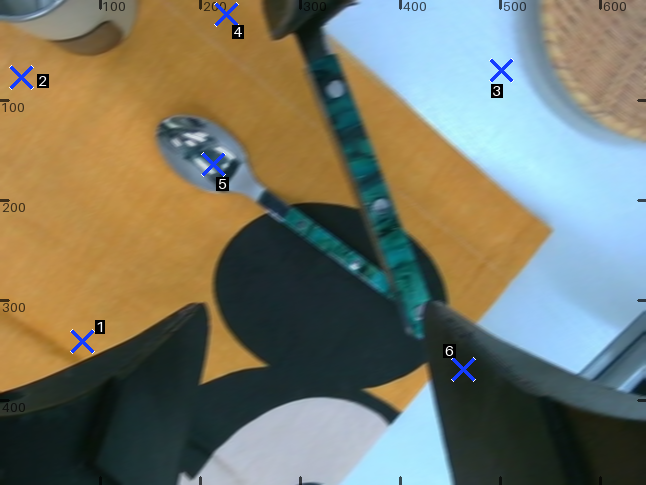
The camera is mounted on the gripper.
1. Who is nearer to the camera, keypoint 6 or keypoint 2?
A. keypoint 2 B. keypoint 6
B
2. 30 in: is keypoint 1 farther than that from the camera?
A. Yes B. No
B
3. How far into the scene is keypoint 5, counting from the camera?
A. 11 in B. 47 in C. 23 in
A
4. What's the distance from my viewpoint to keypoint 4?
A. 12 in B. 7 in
A
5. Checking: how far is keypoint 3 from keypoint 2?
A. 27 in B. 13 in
B
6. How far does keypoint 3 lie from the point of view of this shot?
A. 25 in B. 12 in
B
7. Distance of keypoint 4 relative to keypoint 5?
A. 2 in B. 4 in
B
